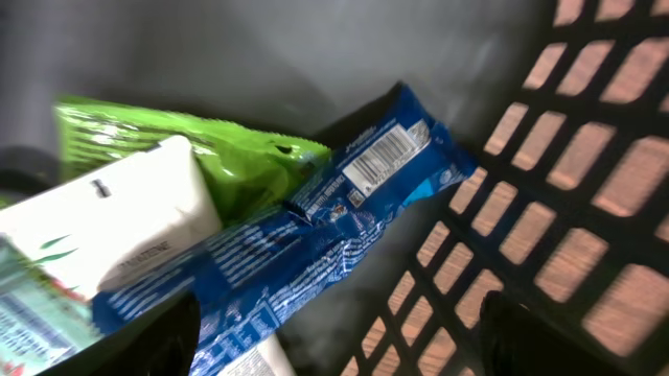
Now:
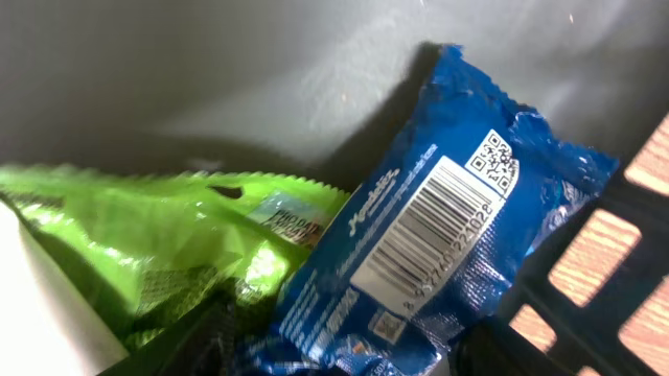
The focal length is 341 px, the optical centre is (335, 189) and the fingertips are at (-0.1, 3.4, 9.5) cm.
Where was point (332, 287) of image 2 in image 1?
[331, 173]
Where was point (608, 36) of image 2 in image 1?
[480, 76]
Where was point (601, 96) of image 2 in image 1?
[477, 108]
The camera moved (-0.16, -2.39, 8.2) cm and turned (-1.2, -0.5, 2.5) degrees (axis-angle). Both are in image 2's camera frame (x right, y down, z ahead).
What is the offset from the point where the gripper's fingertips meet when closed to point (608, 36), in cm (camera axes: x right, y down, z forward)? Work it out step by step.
Same point in image 1: (480, 76)
Lens distortion: small
Without the rotation = (480, 76) rotated by (1.2, 0.5, -2.5) degrees = (479, 61)
Shift in x = 479 − 608 = -129 px
Pixels from centre = 479 − 335 = 144 px
Depth = (focal length × move right − pixels from centre × move ahead) / shift = (341 × (-0.16) − 144 × 8.2) / (-129) = (-54.56 − 1180.8) / (-129) = -1235.36 / (-129) = 9.6 cm
Right of the camera ≈ 7.9 cm
Down from the camera ≈ -4.4 cm
Offset = (right, down, depth) − fingertips = (7.9, -4.4, 9.6) − (-0.1, 3.4, 9.5) = (8.0, -7.8, 0.1) cm
If I closed now, would that point be between the fingertips? no
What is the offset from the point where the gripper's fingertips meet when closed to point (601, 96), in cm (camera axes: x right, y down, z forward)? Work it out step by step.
Same point in image 1: (477, 108)
Lens distortion: small
Without the rotation = (477, 108) rotated by (1.2, 0.5, -2.5) degrees = (477, 94)
Shift in x = 477 − 601 = -124 px
Pixels from centre = 477 − 335 = 142 px
Depth = (focal length × move right − pixels from centre × move ahead) / shift = (341 × (-0.16) − 142 × 8.2) / (-124) = (-54.56 − 1164.4) / (-124) = -1218.96 / (-124) = 9.8 cm
Right of the camera = (x − centre x) × depth / focal length = (601 − 335) × 9.8 / 341 = 7.6 cm
Down from the camera = (y − centre y) × depth / focal length = (96 − 189) × 9.8 / 341 = -2.7 cm
Offset = (right, down, depth) − fingertips = (7.6, -2.7, 9.8) − (-0.1, 3.4, 9.5) = (7.7, -6.1, 0.3) cm
If I closed now, would that point be between the fingertips? no
